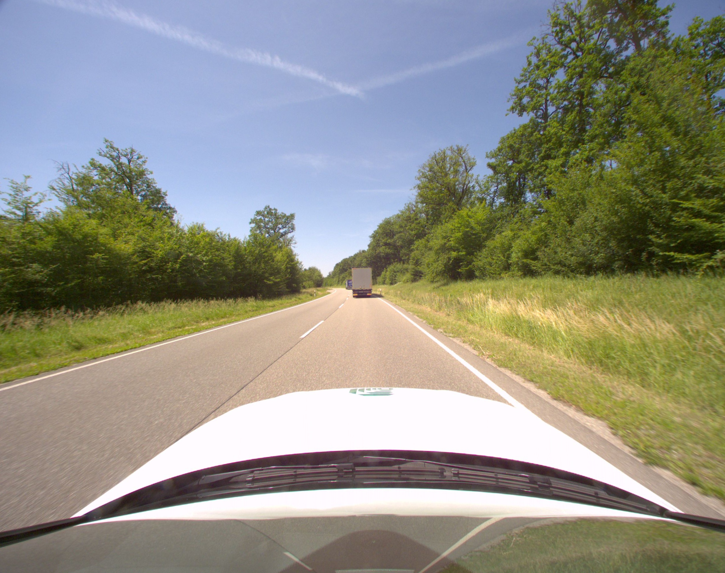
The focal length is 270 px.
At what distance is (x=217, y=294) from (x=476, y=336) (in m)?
23.5

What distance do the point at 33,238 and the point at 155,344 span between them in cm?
1142

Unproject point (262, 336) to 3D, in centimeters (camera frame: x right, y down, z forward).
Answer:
(-333, 161, 858)

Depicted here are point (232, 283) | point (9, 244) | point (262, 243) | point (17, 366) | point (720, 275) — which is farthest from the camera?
point (262, 243)

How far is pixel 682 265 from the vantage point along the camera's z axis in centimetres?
827

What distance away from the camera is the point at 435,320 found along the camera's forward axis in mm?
11440

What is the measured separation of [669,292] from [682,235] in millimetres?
2882

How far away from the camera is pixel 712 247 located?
313 inches

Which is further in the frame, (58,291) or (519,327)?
(58,291)

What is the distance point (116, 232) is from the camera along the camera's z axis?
54.3 ft

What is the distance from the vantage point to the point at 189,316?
528 inches

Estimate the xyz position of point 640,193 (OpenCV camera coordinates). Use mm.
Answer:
(8719, -2890, 8671)

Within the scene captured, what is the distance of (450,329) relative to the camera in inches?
364

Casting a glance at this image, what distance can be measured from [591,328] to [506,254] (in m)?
13.5

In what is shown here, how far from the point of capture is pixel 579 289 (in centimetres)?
938

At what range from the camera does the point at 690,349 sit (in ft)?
16.1

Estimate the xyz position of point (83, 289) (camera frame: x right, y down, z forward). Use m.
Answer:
(-14.73, 0.21, 14.06)

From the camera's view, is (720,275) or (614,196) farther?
(614,196)

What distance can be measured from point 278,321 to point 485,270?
1662 centimetres

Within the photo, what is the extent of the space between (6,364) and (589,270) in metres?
18.6

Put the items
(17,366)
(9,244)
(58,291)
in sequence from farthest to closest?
(58,291) > (9,244) > (17,366)

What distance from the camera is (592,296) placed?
8.56 m
